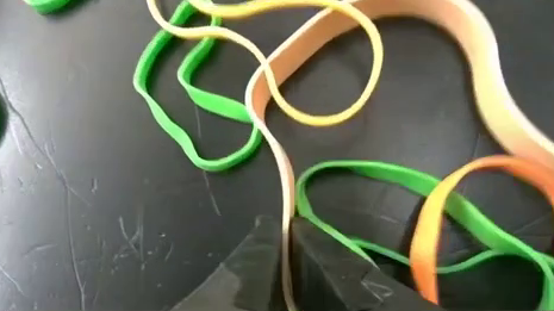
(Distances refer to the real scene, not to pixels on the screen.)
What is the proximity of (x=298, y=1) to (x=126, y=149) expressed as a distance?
0.080 m

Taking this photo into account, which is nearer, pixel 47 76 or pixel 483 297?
pixel 483 297

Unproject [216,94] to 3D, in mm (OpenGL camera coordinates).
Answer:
(-22, 22, -137)

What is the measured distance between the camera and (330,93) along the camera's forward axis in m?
0.131

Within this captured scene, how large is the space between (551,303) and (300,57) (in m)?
0.099

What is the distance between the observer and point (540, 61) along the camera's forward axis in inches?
4.88

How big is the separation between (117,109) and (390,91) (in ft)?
0.320

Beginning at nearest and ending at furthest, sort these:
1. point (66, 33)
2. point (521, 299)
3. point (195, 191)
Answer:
1. point (521, 299)
2. point (195, 191)
3. point (66, 33)

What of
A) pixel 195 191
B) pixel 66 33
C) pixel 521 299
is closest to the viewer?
pixel 521 299

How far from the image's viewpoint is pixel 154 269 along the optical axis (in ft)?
0.414

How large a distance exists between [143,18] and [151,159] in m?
0.057

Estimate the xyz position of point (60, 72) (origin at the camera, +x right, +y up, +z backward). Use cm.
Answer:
(-8.7, 3.4, -15.0)

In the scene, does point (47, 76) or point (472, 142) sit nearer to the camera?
point (472, 142)

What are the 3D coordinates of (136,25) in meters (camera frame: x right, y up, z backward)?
(-0.055, 0.051, -0.149)

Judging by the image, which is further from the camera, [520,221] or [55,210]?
[55,210]

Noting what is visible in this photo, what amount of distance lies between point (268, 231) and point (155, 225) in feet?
0.178

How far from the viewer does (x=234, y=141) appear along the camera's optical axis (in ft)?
0.433

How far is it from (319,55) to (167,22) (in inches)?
2.38

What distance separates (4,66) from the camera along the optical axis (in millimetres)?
155

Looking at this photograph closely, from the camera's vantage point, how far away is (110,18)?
15.1 cm

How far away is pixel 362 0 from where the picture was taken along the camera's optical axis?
0.410ft

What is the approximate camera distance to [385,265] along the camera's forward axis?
115 millimetres

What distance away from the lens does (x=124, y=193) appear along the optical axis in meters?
0.134
